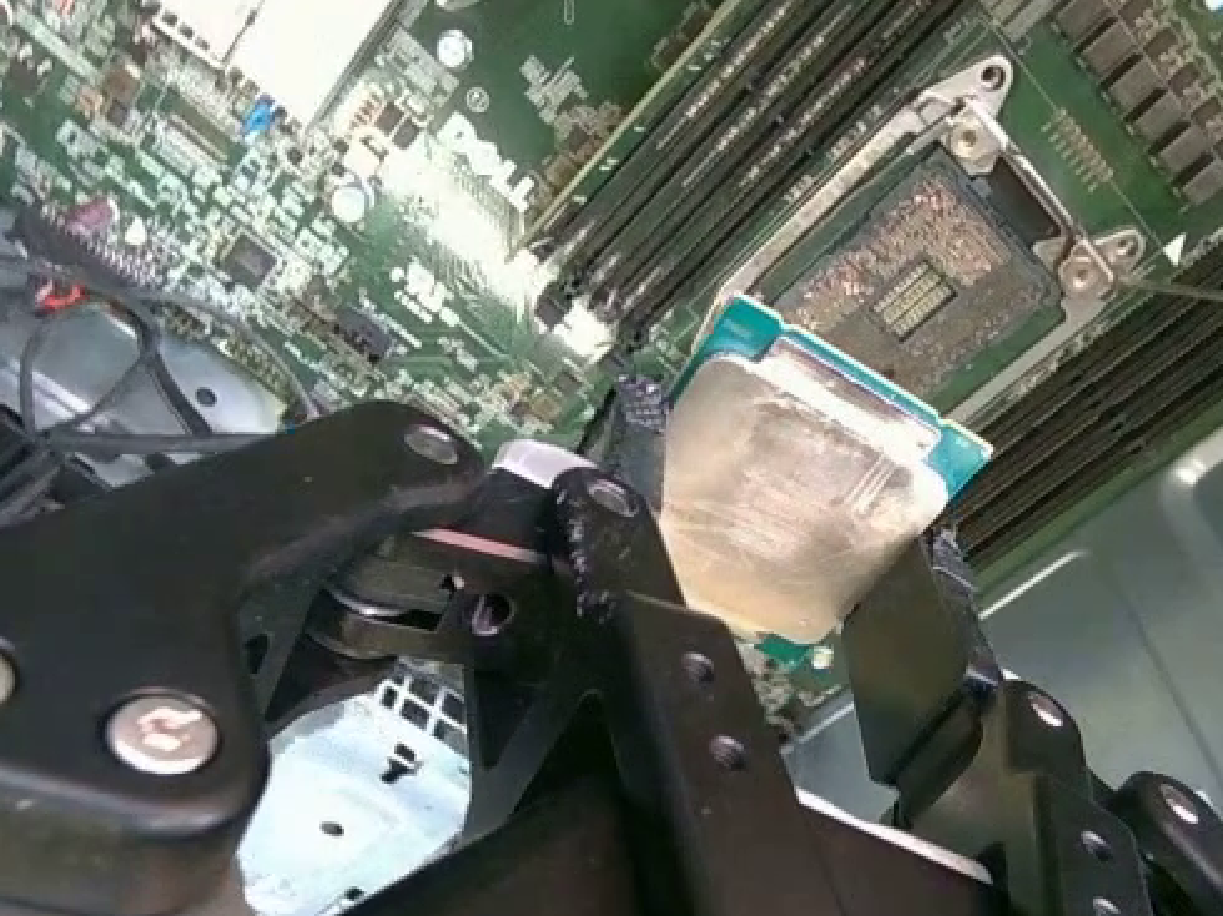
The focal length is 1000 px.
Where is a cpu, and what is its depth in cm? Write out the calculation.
Location: (787, 472)
Endpoints: (668, 416), (893, 555)
Span in the image = sqrt((893 - 668)**2 + (555 - 416)**2) = 264 px
Actual span ~ 4.0 cm
Depth = focal length * actual span / span in the image = 1000 * 4.0 / 264 = 15.2 cm
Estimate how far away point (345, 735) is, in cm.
24.2
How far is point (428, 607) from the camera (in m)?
0.104
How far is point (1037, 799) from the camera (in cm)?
9.7
